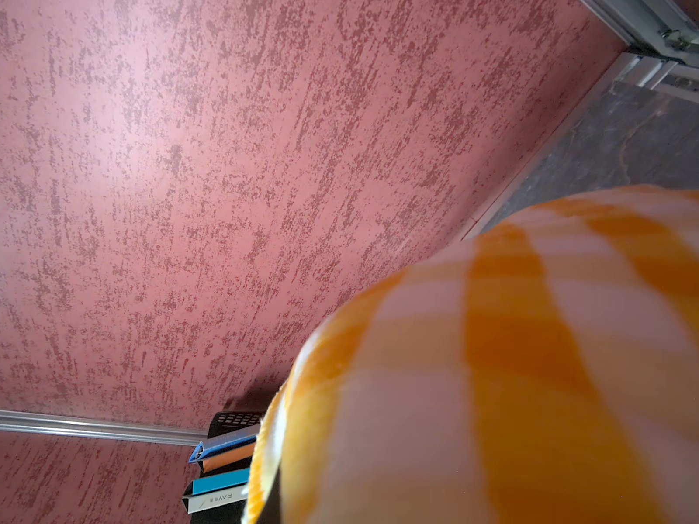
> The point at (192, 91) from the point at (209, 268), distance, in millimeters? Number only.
265
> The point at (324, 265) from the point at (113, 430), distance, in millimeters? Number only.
811
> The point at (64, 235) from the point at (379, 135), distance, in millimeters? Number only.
495
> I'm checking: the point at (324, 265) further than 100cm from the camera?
no
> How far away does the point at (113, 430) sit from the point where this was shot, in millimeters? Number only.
794
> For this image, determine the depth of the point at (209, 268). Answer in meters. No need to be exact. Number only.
0.50
